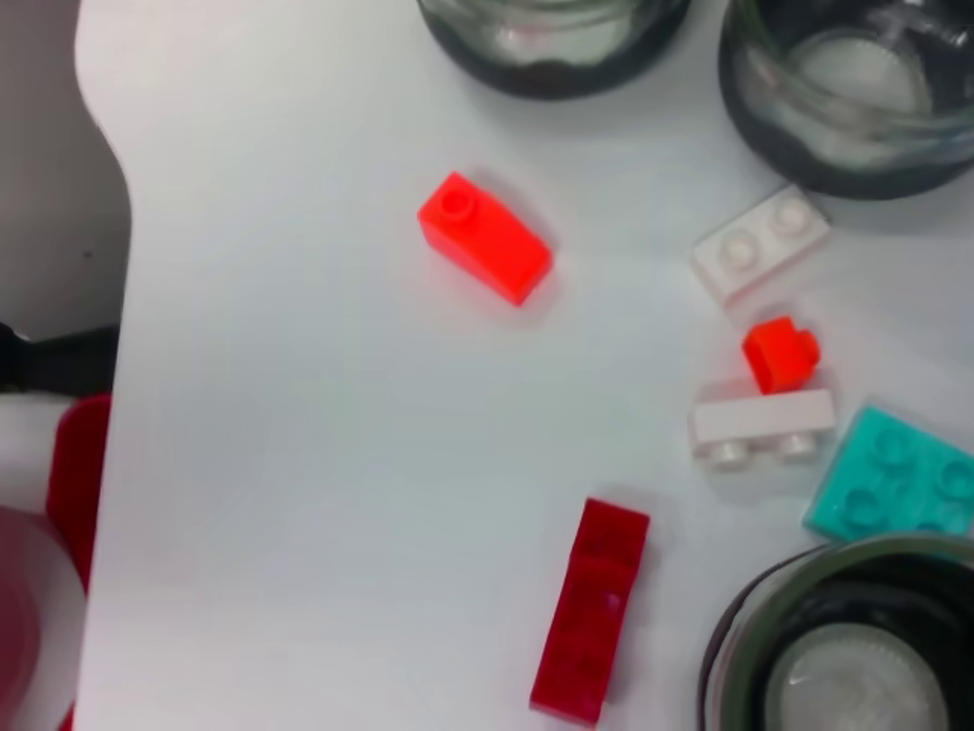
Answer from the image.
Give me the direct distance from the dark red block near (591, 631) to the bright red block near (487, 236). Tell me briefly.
Roughly 4.0 inches.
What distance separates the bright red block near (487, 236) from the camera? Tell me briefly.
Looks like 9.5 inches.
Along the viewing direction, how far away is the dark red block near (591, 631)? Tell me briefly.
Somewhere near 8.5 inches.
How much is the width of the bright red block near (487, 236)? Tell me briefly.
That'd be about 0.8 inches.
